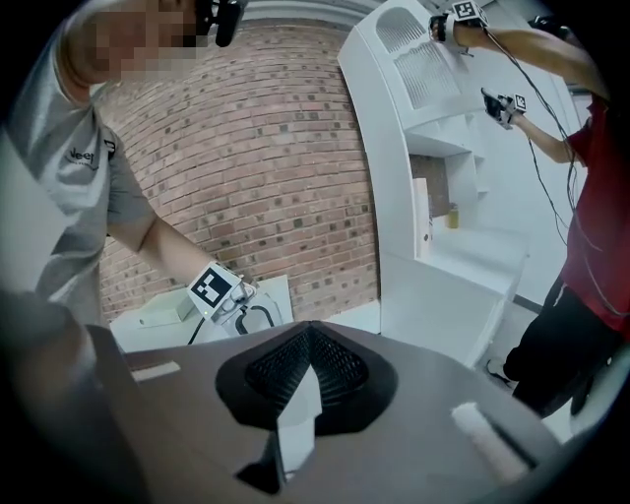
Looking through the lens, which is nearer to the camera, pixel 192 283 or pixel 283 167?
pixel 192 283

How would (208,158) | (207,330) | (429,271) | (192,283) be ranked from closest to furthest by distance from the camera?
(192,283) → (207,330) → (429,271) → (208,158)

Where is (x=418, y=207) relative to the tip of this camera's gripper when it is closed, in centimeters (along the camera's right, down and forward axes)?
(40.8, -21.4, 38.3)

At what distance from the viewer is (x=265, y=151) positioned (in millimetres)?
596

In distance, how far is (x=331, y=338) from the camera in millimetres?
78

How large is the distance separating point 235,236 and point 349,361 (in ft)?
2.35

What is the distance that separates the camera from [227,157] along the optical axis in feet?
1.84

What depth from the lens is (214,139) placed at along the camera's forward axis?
520mm

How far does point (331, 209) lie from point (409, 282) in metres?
0.52

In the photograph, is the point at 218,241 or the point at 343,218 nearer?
the point at 218,241

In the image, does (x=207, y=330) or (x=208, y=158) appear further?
(x=208, y=158)

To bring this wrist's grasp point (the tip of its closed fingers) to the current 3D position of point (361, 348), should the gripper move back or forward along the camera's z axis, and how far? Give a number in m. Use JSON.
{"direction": "back", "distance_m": 0.043}

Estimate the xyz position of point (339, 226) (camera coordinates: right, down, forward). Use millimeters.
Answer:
(132, -117, 768)

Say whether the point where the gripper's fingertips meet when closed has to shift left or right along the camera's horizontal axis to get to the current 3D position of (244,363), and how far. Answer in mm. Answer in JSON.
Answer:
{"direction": "left", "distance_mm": 22}

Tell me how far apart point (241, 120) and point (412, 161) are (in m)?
1.00

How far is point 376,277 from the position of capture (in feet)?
2.99

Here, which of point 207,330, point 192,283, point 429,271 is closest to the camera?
point 192,283

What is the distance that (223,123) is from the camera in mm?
511

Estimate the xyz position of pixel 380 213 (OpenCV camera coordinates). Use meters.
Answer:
(0.330, -0.179, 0.690)

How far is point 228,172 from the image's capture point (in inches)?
22.82

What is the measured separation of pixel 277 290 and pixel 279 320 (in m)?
0.33

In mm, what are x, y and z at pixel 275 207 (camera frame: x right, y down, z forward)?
(-181, -197, 669)

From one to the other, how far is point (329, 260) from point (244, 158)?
2.151 feet

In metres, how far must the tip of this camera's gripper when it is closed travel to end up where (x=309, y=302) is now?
0.77

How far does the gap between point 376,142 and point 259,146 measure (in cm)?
53.0

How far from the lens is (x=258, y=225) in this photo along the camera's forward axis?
0.67 metres

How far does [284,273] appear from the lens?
2.476ft
